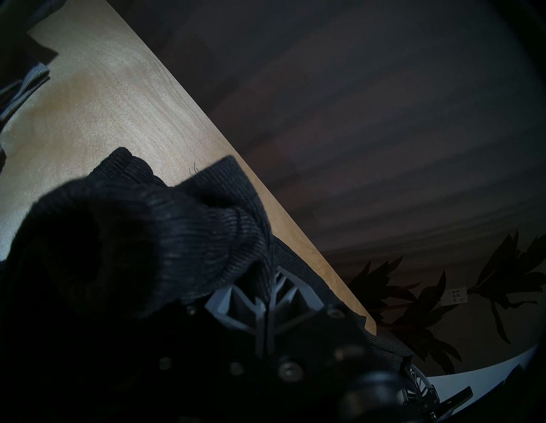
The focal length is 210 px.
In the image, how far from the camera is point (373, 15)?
42.9 cm

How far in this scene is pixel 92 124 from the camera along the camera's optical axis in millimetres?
128

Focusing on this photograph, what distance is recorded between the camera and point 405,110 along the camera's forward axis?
0.581 m

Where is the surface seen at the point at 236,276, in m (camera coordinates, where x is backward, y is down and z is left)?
(-0.091, 0.029, 0.014)

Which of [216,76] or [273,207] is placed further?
[216,76]

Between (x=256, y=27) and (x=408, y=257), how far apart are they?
1.245 meters

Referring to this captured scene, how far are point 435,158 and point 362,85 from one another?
14.54 inches

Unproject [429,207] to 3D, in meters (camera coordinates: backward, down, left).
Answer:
(-0.810, -0.010, -0.688)

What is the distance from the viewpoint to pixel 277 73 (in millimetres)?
608

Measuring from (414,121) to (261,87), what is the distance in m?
0.502

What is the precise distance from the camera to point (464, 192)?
27.81 inches

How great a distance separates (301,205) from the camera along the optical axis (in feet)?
3.244

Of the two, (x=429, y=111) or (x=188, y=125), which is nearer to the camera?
(x=188, y=125)

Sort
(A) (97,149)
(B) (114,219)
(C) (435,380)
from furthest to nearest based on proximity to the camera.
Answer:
(C) (435,380) → (A) (97,149) → (B) (114,219)

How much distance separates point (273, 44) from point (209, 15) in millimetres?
217

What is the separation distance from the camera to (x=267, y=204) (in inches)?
10.58

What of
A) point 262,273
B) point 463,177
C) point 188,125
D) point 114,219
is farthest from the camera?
point 463,177

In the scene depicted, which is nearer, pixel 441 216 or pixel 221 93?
pixel 221 93

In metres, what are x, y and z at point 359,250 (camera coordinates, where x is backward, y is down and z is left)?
(-1.116, 0.223, -0.502)

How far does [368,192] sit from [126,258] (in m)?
0.900

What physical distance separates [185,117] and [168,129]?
0.091ft

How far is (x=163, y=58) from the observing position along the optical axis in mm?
641

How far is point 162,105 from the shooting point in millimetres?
180
